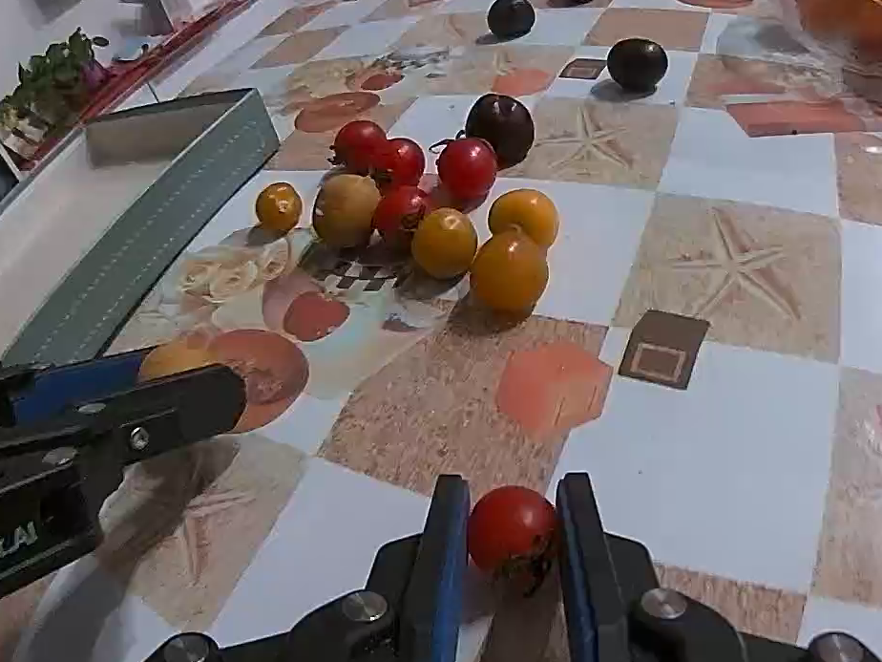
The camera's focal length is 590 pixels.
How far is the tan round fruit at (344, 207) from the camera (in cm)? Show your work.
Physical size: about 2.7 cm
Opposite edges: (336, 248), (352, 174)
Apparent size = sqrt((352 - 336)^2 + (248 - 174)^2) = 76 px
Distance from the camera = focal length * physical size / apparent size = 590 * 2.7 / 76 = 21.0 cm
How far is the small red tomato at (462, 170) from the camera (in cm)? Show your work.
Physical size: about 2.1 cm
Opposite edges: (437, 170), (496, 170)
Apparent size = 496 - 437 = 59 px
Distance from the camera = focal length * physical size / apparent size = 590 * 2.1 / 59 = 21.0 cm
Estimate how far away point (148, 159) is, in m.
0.310
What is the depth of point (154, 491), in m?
0.156
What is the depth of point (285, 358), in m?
0.181
